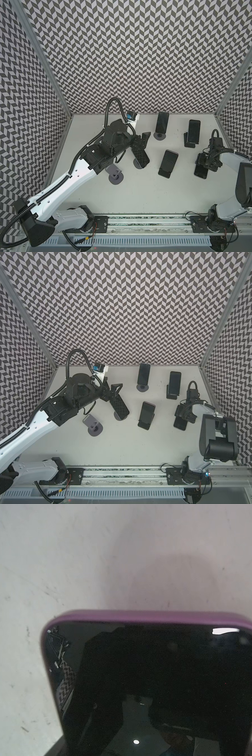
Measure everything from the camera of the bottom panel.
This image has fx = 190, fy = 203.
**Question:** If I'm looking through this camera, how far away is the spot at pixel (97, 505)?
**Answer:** Measured from the camera, the spot at pixel (97, 505) is 8.0 cm away.

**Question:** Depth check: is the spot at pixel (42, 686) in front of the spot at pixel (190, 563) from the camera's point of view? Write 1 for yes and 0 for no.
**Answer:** 0

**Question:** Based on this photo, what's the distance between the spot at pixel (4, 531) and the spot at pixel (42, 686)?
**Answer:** Straight-line distance, the spot at pixel (4, 531) to the spot at pixel (42, 686): 7.2 cm.

